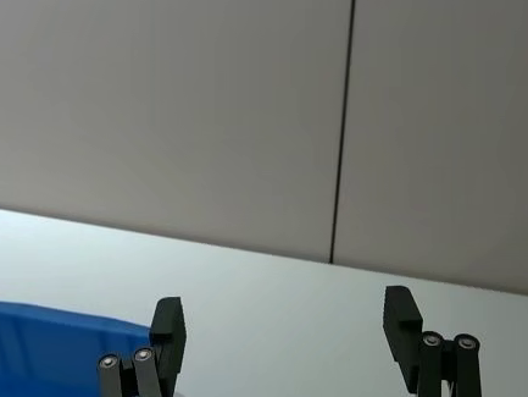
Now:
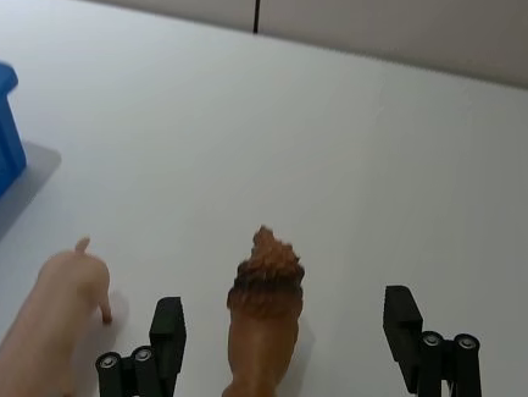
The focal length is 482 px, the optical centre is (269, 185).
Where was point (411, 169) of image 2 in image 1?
out of view
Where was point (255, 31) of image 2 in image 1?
[330, 261]
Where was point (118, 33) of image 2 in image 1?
[216, 271]
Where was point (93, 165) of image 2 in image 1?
out of view
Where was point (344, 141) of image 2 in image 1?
hidden
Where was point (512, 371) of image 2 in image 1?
out of view
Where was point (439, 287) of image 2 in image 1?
out of view
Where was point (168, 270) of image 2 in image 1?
out of view
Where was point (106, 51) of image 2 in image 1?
[209, 290]
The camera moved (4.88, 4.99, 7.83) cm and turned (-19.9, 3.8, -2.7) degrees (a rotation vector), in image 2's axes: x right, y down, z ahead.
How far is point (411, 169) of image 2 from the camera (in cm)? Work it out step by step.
In image 1: out of view, so can't triangulate
Estimated depth ≈ 35.7 cm
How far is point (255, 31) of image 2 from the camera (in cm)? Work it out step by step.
In image 1: (330, 261)
Lens distortion: small
Corrected for the turn = (330, 261) rotated by (19.9, -3.8, 2.7) degrees = (298, 94)
Disparity in y = 94 - 31 = 63 px
Pixels from centre = 94 - 185 = -91 px
Depth = (focal length · move down - pixels from centre · move ahead) / disparity = (482 · 4.99 - (-91) · 7.83) / 63 = (2405.18 - (-712.53)) / 63 = 3117.71 / 63 = 49.5 cm
